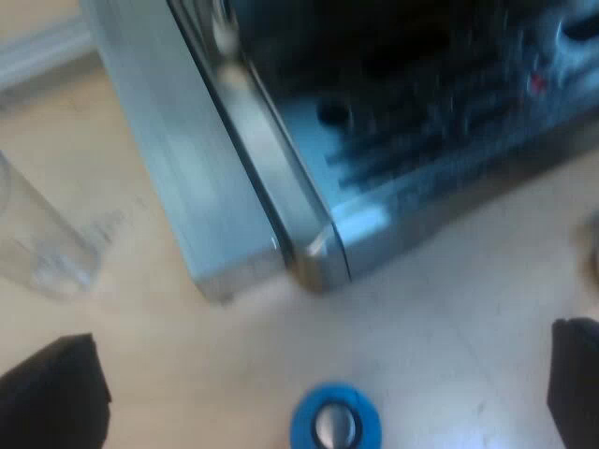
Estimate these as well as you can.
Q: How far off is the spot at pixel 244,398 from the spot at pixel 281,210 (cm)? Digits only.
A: 11.2
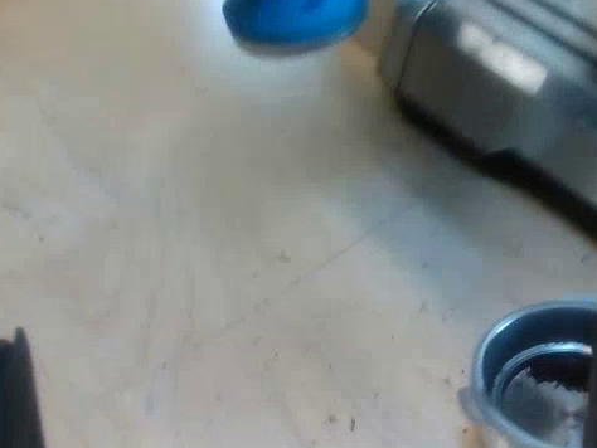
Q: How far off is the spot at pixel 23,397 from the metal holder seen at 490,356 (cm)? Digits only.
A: 18.0
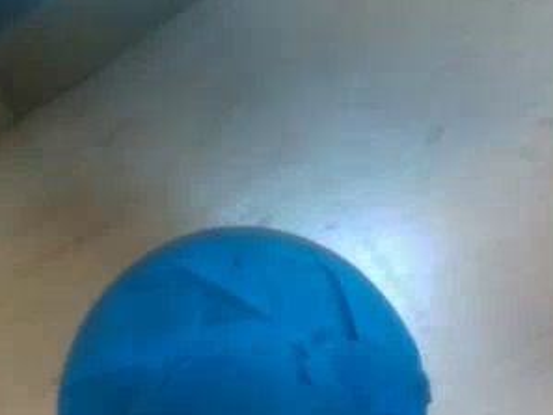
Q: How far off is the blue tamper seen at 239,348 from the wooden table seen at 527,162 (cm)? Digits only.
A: 14.3
